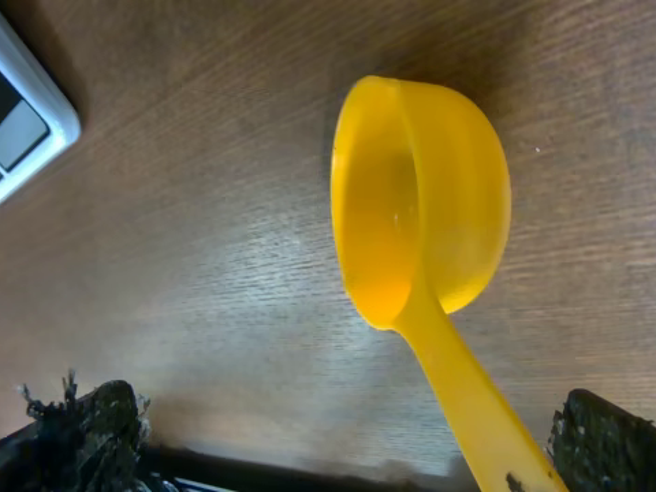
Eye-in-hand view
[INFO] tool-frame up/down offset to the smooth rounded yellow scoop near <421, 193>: Up 41 millimetres.
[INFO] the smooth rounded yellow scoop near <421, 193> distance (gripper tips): 49 millimetres.
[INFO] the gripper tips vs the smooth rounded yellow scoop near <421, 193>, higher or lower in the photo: Lower.
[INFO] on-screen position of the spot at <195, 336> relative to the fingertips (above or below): Above.
